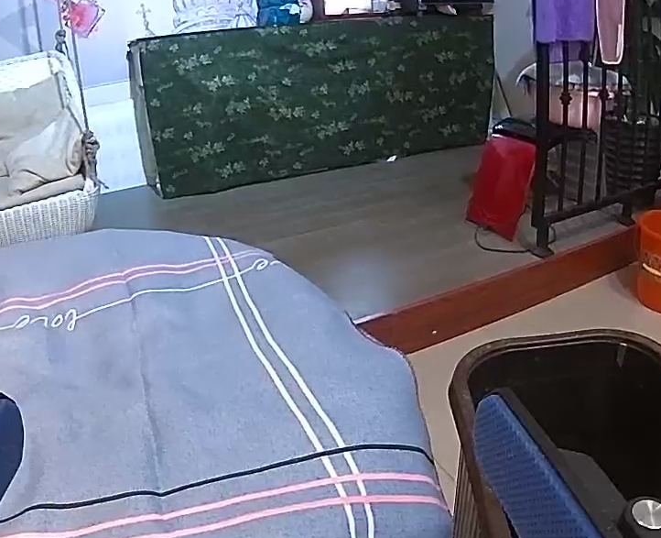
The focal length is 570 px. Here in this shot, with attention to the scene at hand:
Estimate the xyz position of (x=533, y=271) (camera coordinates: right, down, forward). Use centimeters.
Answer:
(61.4, 1.2, 163.0)

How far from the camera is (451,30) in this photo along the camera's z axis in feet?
8.88

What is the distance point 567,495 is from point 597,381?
0.46 meters

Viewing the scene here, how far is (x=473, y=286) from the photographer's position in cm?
154.6

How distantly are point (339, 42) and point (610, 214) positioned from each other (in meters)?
1.43

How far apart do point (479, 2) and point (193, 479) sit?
10.192ft

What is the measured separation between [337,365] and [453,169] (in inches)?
91.11

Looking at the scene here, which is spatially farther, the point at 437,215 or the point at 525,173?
the point at 437,215

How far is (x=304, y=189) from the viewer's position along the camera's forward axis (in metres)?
2.42

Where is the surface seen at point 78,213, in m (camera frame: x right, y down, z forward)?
(-0.704, -0.155, 1.469)

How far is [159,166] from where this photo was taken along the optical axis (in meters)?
2.37

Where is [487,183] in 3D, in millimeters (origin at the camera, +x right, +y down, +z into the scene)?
(541, -284, 1869)

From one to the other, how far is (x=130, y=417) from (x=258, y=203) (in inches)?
78.27

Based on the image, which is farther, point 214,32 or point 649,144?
point 214,32

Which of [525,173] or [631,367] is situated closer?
[631,367]

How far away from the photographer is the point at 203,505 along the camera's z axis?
271 millimetres

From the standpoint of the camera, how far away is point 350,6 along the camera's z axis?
280.0 cm

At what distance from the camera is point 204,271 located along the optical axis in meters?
0.56

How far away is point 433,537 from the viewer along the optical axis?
29.7cm

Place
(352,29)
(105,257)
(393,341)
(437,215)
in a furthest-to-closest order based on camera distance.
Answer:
1. (352,29)
2. (437,215)
3. (393,341)
4. (105,257)

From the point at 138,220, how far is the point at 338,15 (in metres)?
1.51

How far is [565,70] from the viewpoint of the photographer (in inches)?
58.08

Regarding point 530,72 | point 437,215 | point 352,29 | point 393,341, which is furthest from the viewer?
point 352,29
